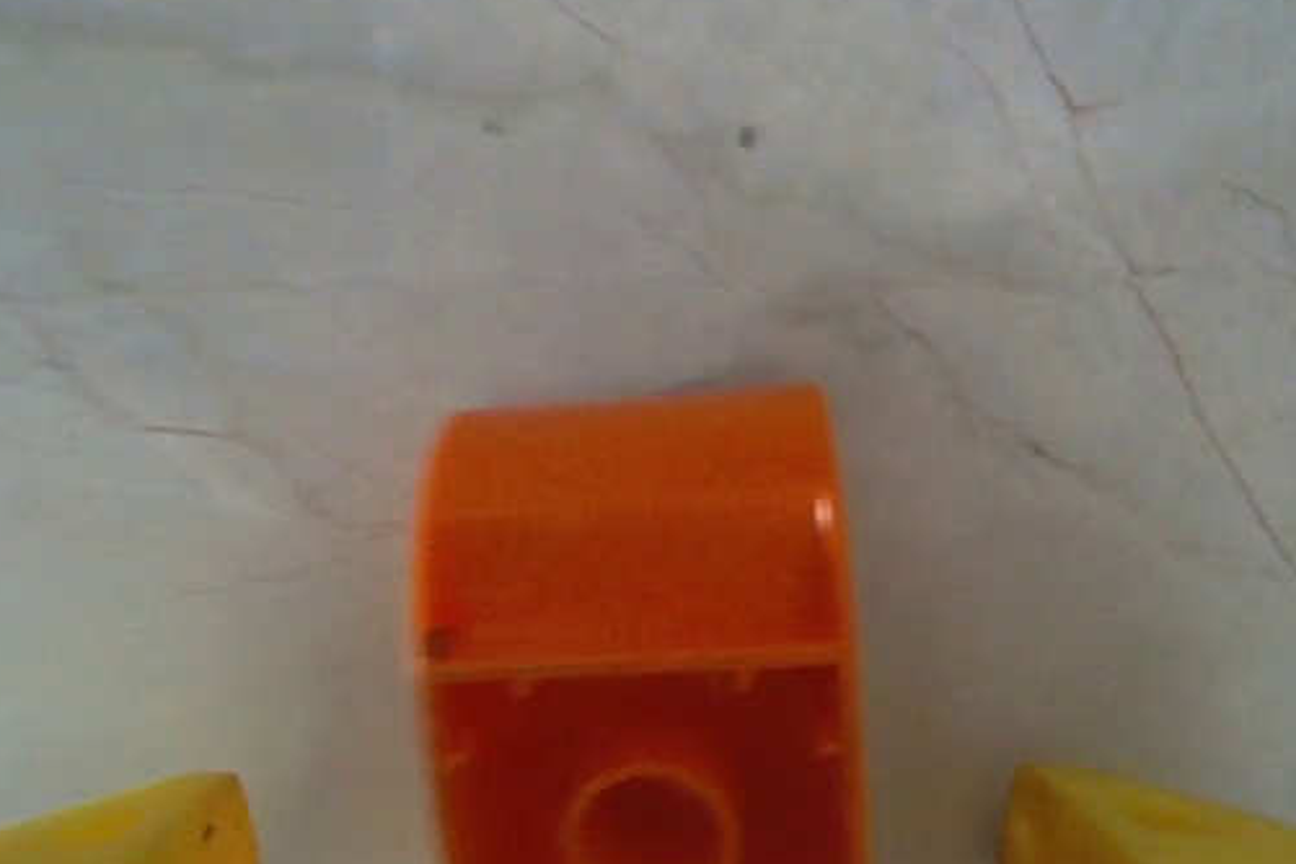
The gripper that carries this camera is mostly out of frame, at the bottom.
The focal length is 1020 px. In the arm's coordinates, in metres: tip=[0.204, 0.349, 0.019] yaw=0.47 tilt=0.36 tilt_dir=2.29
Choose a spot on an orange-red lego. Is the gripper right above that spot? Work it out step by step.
Orange-red lego: at (642, 723)
Spot straight below the gripper: (624, 823)
Offset right in the picture ~ 0.002 m
Offset up in the picture ~ 0.016 m
Picture right, in the arm's axes = (cos(yaw), sin(yaw)) = (cos(0.47), sin(0.47)) = (0.892, 0.453)
Picture up, in the arm's axes = (-sin(yaw), cos(yaw)) = (-0.453, 0.892)
Move = offset right * picture right + offset up * picture up = 0.002 * (0.892, 0.453) + 0.016 * (-0.453, 0.892) = (-0.005, 0.015) m
Goal = tip + move = (0.204, 0.349) + (-0.005, 0.015) = (0.199, 0.364) m
Length of the move = sqrt((-0.005)**2 + 0.015**2) = 0.016 m
Lined up (within 0.02 m)? 0.016 < 0.02, so yes
